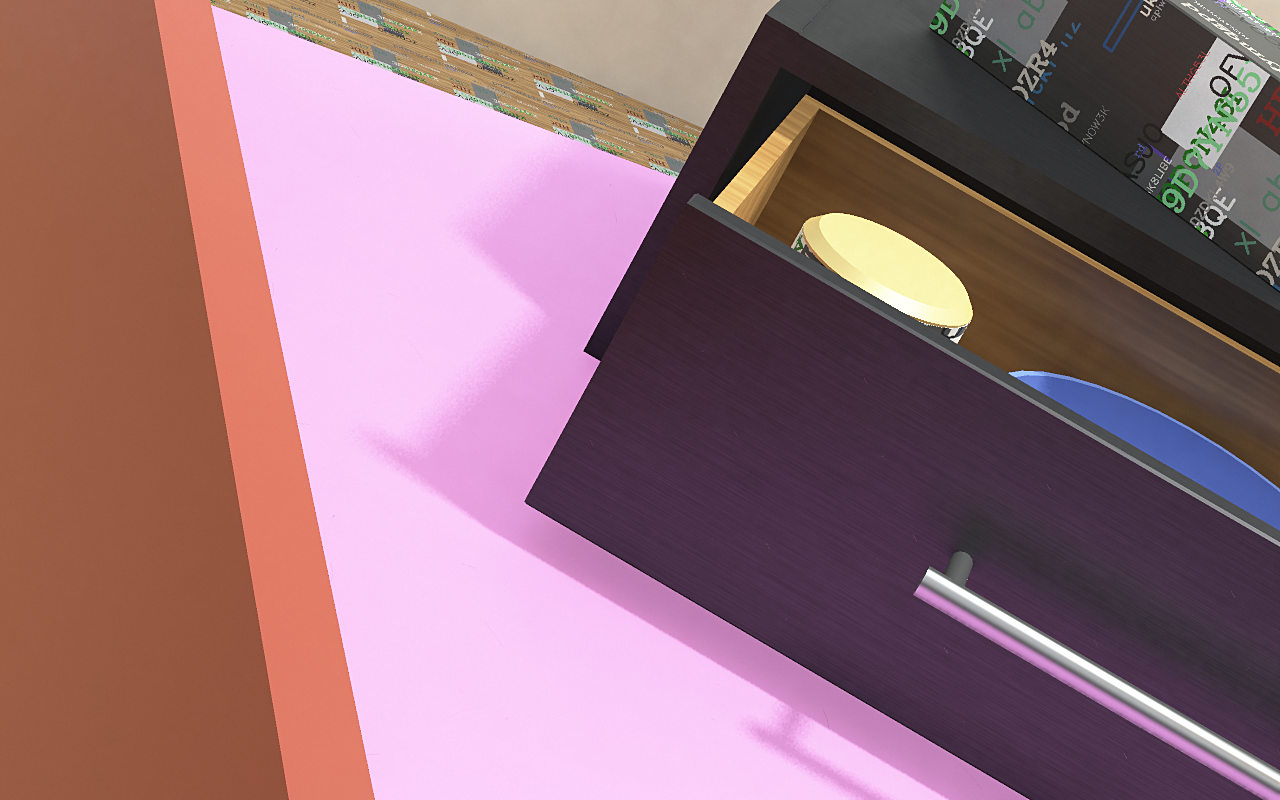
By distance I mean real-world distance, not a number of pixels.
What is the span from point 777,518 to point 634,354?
2.89 inches

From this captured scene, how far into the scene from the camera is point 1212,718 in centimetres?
100.7

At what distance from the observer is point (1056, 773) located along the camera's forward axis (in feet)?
3.370

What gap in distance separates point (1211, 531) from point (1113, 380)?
0.254 meters

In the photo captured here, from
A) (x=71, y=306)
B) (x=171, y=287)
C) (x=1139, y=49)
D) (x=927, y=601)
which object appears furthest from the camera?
(x=1139, y=49)

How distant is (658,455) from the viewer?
1026 mm

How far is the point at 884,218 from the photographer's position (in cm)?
123.8

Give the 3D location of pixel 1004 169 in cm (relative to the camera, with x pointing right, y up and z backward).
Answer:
(13.8, 8.7, -115.4)

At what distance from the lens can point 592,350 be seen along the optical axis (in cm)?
121.7

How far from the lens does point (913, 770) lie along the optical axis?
1.047 m

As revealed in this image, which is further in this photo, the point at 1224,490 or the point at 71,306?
the point at 1224,490

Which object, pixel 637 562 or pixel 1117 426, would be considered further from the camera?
pixel 1117 426

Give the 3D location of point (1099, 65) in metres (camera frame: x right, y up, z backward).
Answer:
(0.182, 0.133, -1.206)

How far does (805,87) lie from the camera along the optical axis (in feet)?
4.505

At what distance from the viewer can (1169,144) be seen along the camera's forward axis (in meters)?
1.189

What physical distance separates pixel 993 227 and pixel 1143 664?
27.2cm

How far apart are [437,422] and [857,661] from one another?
182 mm

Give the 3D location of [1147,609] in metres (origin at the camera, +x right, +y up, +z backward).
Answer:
(0.167, -0.069, -1.001)

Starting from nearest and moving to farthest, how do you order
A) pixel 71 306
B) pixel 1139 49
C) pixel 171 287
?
pixel 171 287
pixel 71 306
pixel 1139 49

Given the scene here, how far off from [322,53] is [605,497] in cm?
39.9

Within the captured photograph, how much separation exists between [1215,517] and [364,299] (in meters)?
0.349

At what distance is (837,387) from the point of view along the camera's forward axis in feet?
3.290

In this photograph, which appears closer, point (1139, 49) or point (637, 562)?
point (637, 562)
